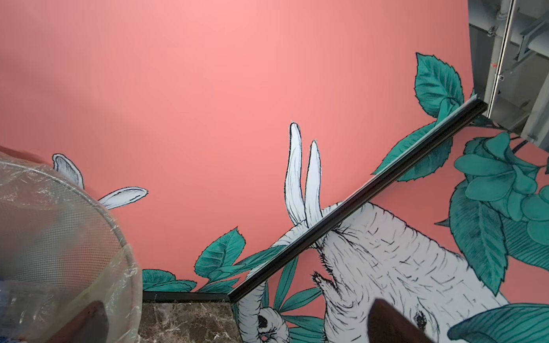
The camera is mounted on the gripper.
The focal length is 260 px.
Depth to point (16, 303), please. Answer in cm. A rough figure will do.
31

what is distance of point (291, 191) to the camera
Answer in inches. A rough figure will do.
28

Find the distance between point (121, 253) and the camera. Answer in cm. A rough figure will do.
33

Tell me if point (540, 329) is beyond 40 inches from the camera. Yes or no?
no

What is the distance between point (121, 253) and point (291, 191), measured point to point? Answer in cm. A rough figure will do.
46

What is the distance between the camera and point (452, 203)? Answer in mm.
777

